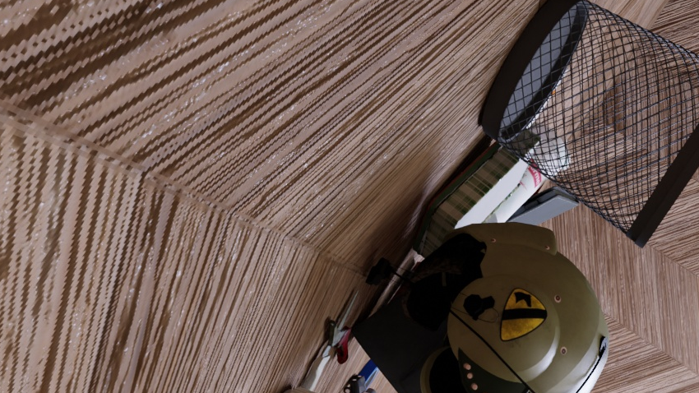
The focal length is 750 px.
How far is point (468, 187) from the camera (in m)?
0.956
